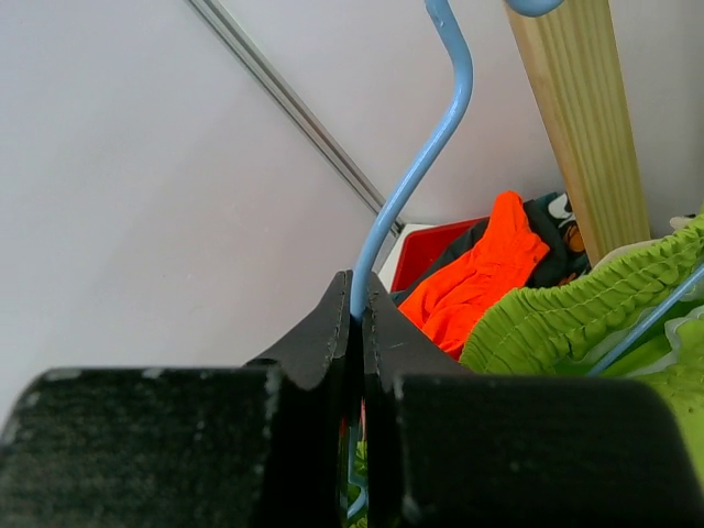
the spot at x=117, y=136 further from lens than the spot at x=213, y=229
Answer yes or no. no
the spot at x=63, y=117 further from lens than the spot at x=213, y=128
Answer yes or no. no
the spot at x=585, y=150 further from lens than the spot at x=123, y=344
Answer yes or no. no
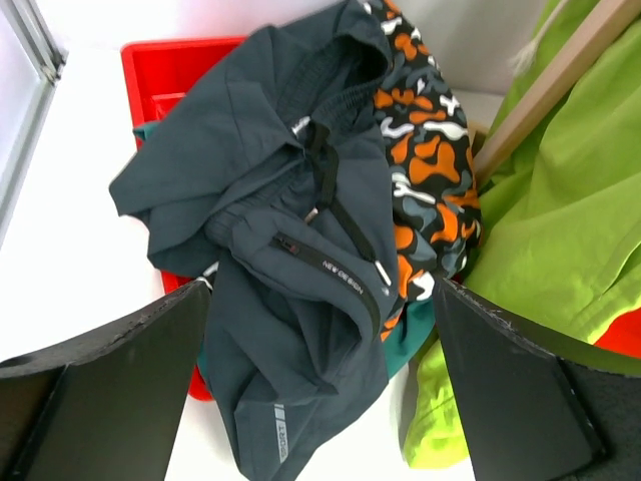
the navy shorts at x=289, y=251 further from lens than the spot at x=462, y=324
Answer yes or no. yes
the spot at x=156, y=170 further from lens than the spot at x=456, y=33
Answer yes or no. no
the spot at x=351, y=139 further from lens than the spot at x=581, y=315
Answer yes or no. yes
